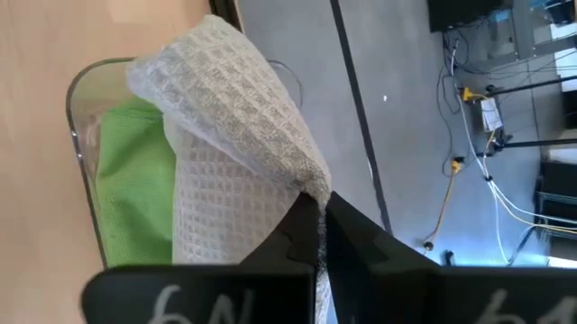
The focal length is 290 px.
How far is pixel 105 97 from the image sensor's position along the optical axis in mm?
253

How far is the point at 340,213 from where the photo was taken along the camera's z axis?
86 mm

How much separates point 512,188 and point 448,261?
1.467 meters

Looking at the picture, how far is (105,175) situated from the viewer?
0.234m

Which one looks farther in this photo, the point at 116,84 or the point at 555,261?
the point at 555,261

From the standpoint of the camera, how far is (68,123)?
23.8cm

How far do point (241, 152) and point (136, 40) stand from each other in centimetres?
23.2

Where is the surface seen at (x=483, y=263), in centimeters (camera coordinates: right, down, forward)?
(173.0, 91.1, 259.7)

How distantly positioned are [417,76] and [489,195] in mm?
1480

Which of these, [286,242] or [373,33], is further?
[373,33]

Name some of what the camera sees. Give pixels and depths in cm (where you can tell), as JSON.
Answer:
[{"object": "grey-beige towel", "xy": [236, 154]}, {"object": "bright green towel", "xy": [135, 184], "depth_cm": 23.8}]

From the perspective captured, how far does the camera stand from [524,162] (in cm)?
325.5

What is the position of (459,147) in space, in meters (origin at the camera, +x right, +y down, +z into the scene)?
(1.394, -0.120, 2.403)

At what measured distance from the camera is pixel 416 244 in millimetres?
1973

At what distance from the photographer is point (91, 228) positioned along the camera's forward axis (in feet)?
0.801

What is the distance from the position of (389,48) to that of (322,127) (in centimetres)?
82.6

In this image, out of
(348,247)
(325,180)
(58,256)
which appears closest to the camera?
(348,247)

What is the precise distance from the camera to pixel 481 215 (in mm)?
2611
